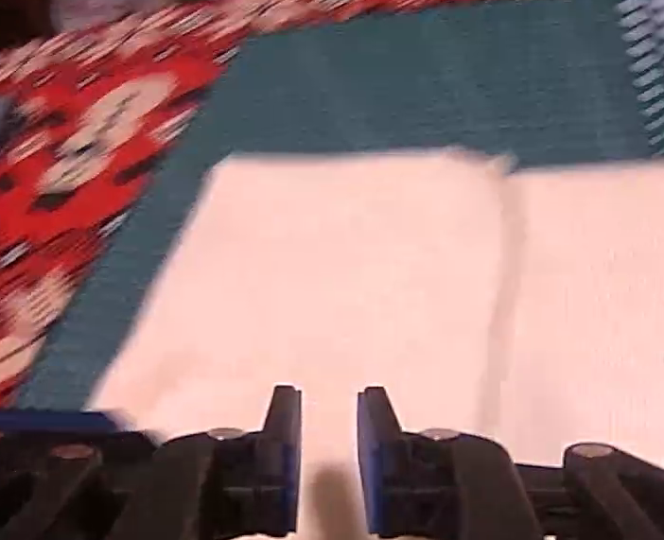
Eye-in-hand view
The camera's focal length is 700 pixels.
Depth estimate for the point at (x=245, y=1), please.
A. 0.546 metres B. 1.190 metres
A. 0.546 metres
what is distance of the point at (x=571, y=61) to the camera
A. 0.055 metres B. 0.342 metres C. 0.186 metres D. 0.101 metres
B. 0.342 metres
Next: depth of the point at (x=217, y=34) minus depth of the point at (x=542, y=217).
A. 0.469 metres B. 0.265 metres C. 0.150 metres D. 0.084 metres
B. 0.265 metres
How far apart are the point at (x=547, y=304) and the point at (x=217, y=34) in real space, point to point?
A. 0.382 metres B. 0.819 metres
A. 0.382 metres
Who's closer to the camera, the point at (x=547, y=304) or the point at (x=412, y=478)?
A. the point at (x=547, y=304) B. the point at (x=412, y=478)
B. the point at (x=412, y=478)
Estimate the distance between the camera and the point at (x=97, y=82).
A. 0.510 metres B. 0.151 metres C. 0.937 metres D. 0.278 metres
A. 0.510 metres
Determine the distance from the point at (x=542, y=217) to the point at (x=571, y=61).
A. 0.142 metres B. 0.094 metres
A. 0.142 metres
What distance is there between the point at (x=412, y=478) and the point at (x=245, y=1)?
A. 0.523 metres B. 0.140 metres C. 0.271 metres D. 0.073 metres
A. 0.523 metres
